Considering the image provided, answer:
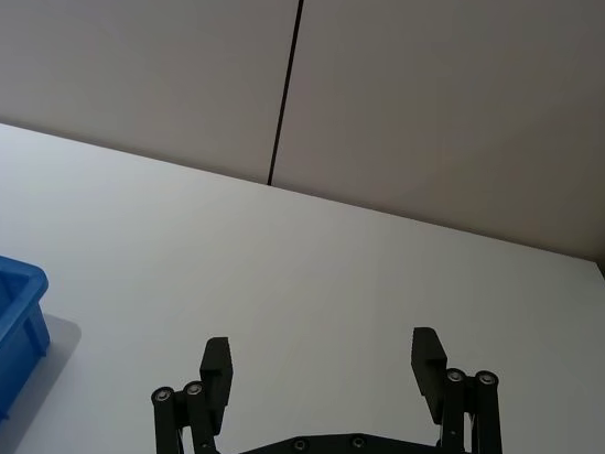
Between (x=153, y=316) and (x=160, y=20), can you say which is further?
(x=160, y=20)

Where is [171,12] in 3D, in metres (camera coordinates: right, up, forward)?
(-0.124, 0.203, 0.414)

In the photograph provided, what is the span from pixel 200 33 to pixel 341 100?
0.152 meters

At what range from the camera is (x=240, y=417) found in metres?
0.309

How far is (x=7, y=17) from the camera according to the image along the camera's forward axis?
43.8cm

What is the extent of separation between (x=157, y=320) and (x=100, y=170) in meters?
0.211

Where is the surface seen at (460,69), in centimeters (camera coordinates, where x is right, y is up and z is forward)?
(14.9, 14.9, 41.0)

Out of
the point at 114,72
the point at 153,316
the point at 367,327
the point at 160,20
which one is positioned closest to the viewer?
the point at 153,316

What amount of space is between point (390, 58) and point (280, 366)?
0.977ft

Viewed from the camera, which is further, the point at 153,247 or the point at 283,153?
the point at 283,153

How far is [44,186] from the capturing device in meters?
0.444

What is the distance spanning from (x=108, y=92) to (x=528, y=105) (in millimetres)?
437

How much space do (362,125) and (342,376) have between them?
0.843 ft

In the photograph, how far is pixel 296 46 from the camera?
41.8 centimetres

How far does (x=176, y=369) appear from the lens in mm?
327

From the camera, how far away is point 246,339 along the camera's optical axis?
14.08 inches

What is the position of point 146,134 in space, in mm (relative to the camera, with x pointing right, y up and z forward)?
(-181, 106, 505)

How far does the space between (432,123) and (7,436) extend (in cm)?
43.9

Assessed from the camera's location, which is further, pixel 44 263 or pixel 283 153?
pixel 283 153

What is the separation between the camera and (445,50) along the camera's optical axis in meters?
0.401

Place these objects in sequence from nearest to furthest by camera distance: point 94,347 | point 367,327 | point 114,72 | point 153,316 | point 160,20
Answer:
point 94,347 < point 153,316 < point 367,327 < point 160,20 < point 114,72

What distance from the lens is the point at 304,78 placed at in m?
0.438

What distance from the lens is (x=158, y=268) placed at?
0.395 meters
